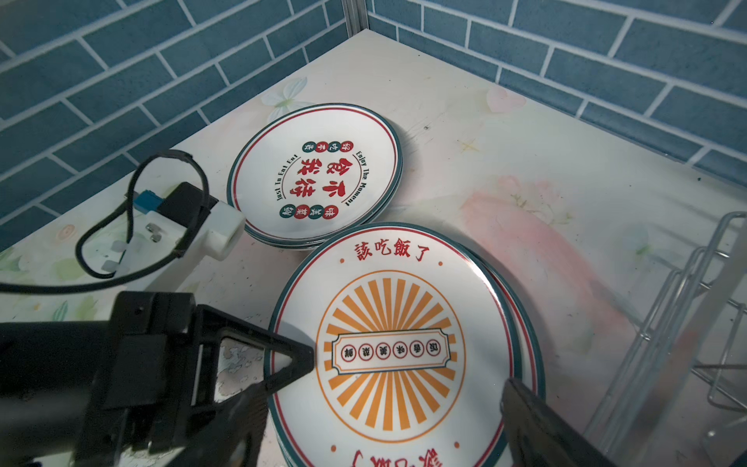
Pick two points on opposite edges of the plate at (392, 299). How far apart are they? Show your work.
True span ~ 15.6 cm
Edges: (313, 344), (519, 344)
Span in the image = 519 - 313 = 206 px
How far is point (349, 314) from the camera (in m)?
0.22
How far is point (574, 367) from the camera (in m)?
0.20
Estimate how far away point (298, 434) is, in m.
0.18
